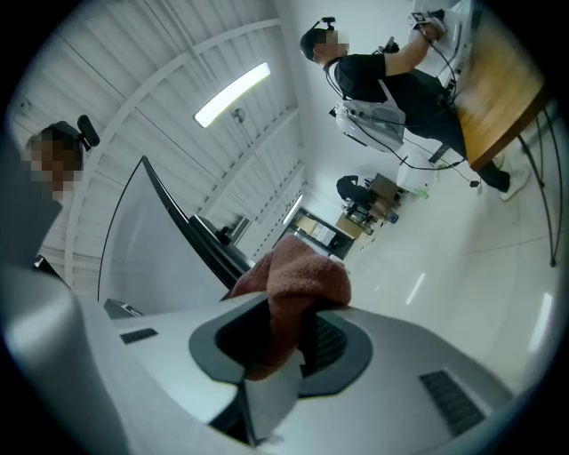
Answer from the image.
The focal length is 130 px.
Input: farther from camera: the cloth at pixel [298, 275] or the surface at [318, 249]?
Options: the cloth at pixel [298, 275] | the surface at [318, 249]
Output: the surface at [318, 249]
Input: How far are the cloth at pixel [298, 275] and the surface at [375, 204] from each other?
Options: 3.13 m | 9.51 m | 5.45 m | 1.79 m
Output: 3.13 m
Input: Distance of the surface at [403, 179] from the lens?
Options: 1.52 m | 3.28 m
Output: 1.52 m
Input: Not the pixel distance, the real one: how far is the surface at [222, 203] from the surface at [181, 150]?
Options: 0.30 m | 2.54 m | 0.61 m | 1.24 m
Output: 1.24 m
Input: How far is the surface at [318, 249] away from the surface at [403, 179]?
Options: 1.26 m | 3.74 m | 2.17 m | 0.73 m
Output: 3.74 m
